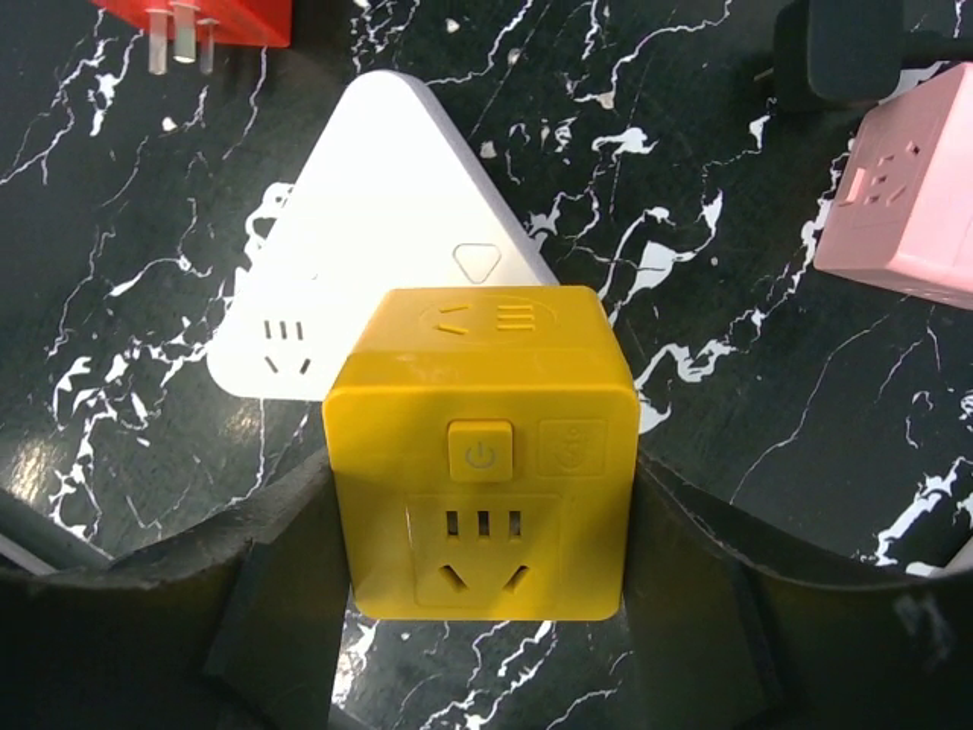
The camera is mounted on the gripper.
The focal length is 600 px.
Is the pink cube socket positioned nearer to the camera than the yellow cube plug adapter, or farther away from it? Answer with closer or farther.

farther

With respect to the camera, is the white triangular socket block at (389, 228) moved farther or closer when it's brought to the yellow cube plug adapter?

closer

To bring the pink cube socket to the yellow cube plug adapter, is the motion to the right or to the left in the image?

left

